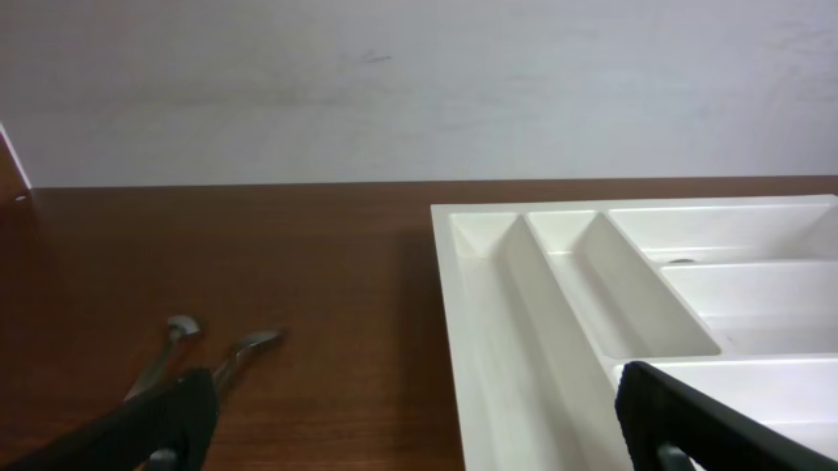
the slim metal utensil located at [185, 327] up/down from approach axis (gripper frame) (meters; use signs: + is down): 0.150
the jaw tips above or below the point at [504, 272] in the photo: below
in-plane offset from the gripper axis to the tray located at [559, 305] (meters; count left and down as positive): -0.105, 0.115
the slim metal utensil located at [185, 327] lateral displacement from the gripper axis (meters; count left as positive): 0.195
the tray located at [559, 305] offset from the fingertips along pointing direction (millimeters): 194
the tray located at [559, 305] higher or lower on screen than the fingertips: higher
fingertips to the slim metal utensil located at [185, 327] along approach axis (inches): 8.3
